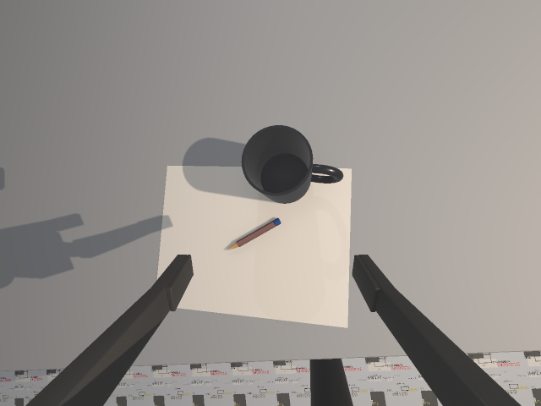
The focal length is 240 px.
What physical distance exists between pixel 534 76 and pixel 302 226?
356 mm

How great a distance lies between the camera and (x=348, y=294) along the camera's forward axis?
1.039ft

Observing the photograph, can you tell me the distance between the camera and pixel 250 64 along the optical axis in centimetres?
36.8

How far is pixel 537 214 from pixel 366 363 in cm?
109.7

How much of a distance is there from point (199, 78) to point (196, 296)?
1.106ft

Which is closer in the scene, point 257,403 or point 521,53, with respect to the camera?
point 521,53

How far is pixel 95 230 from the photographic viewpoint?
1.258 ft

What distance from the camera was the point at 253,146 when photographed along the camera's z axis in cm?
26.9

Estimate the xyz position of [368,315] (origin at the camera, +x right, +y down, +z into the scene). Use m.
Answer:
(0.129, 0.146, 0.311)

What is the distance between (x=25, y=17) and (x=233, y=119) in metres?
0.47

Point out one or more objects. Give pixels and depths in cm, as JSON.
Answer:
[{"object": "pencil", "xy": [256, 233], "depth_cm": 33.3}, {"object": "mug", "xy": [283, 164], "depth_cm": 34.1}]

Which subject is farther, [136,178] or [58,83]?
[58,83]

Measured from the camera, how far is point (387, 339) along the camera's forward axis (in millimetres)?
305

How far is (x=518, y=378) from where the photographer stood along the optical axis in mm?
1010

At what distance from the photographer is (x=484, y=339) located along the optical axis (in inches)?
11.37

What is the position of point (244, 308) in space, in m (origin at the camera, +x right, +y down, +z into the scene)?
(-0.036, 0.149, 0.336)

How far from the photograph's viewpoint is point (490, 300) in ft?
0.96
